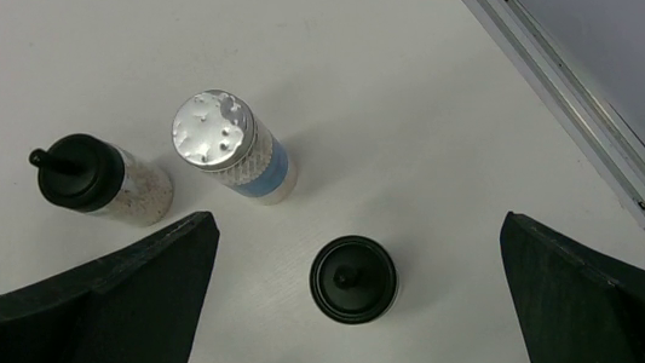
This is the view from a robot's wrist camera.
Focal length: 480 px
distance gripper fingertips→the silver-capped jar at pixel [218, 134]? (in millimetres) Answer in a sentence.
Measured at the fingertips, my distance to the silver-capped jar at pixel [218, 134] is 205mm.

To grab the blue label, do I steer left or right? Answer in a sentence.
Compared with the jaws, the blue label is off to the left.

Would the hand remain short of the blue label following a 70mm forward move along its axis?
Yes

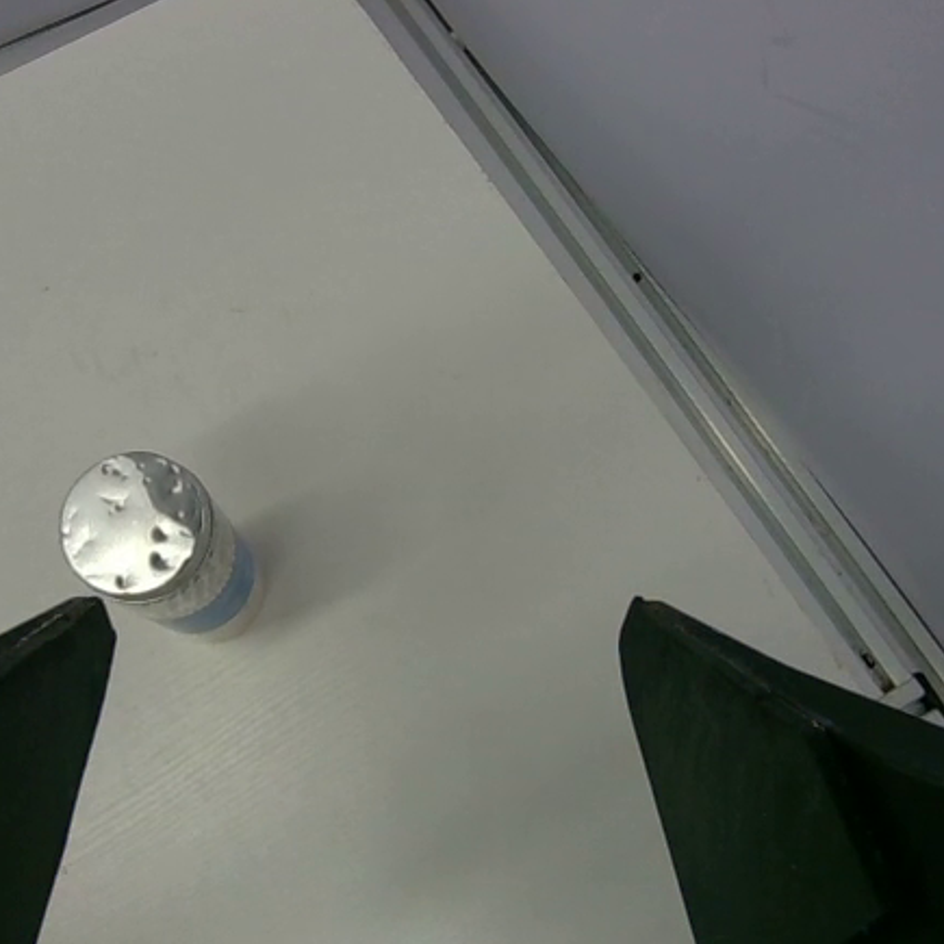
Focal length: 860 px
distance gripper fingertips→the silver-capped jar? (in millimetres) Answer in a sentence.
Measured at the fingertips, my distance to the silver-capped jar is 189mm.

